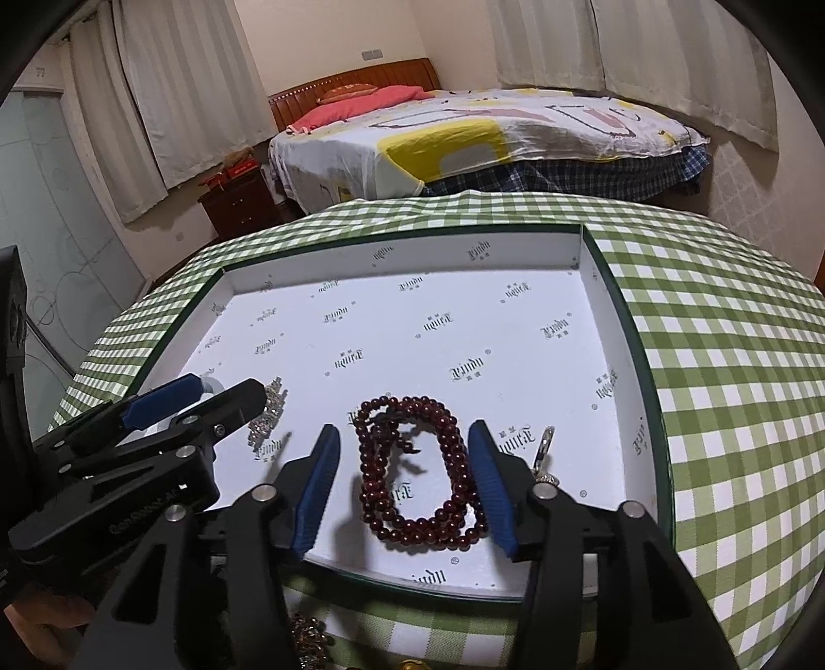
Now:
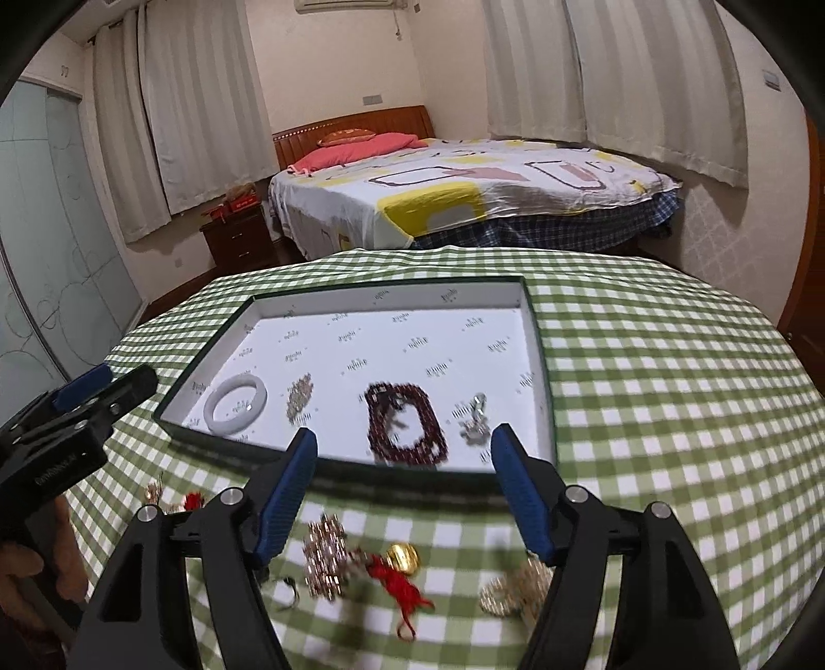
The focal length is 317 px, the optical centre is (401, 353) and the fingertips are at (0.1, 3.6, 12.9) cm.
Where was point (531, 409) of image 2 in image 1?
[615, 439]
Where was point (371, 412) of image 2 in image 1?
[363, 452]
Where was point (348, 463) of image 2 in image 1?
[327, 568]
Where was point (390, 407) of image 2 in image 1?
[394, 444]
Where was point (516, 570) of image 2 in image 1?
out of view
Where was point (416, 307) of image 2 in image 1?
[433, 269]
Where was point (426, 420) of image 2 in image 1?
[454, 464]
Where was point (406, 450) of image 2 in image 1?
[421, 524]
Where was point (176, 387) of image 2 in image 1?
[133, 390]
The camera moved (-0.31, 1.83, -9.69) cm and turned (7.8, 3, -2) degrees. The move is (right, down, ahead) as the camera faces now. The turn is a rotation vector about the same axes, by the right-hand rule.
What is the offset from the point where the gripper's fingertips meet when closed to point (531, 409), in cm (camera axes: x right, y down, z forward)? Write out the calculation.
Match in image 1: (615, 439)
Lens distortion: too large to triangulate
Estimated depth: about 21.3 cm
Right of the camera: about 9.4 cm
Down from the camera: about 4.0 cm
From the fingertips = (right, down, depth) - fingertips = (9.4, 4.0, 21.3) - (0.1, 3.6, 12.9) = (9.3, 0.4, 8.4) cm
If I closed now, would that point be between the fingertips? no
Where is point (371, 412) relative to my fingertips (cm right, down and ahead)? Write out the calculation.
Match in image 1: (363, 452)
Lens distortion: small
Corrected for the turn = (363, 452) rotated by (-7.8, -3, 2) degrees = (339, 501)
Parallax in y = 501 - 412 = 89 px
Pixels from centre = 501 - 353 = 148 px
Depth = (focal length * move down - pixels from centre * move ahead) / parallax = (317 * 1.83 - 148 * (-9.69)) / 89 = (580.11 - (-1434.12)) / 89 = 2014.23 / 89 = 22.6 cm
Right of the camera = (x - centre x) * depth / focal length = (371 - 401) * 22.6 / 317 = -2.1 cm
Down from the camera = (y - centre y) * depth / focal length = (412 - 353) * 22.6 / 317 = 4.2 cm
From the fingertips = (right, down, depth) - fingertips = (-2.1, 4.2, 22.6) - (0.1, 3.6, 12.9) = (-2.2, 0.6, 9.7) cm
If I closed now, would that point be between the fingertips? no
